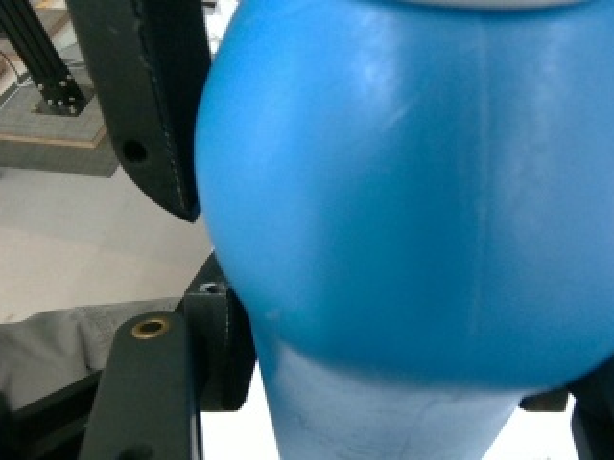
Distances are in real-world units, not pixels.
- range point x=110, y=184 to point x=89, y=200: 7.7 centimeters
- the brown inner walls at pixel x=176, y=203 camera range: brown inner walls not visible
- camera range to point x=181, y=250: 116.2 centimeters
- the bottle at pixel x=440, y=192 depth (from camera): 4.6 centimeters
